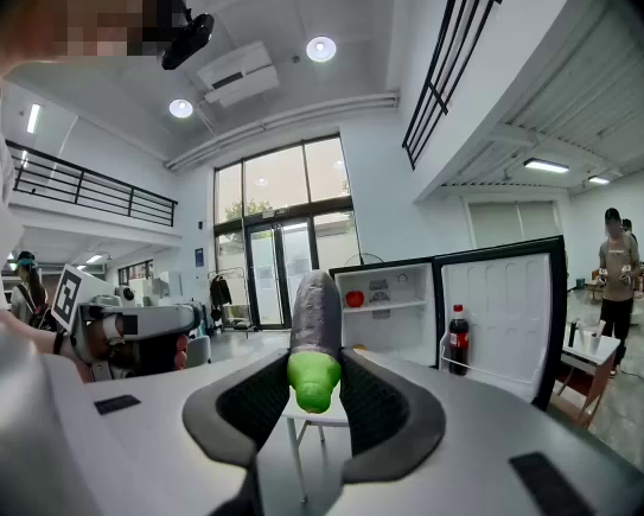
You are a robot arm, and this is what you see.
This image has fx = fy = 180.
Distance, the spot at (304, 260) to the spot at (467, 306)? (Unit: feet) 11.3 feet
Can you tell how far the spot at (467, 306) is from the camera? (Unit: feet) 1.5 feet
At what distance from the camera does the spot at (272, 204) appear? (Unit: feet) 12.9 feet
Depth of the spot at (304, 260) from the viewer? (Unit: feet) 12.4 feet
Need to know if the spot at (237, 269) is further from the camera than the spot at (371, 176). yes
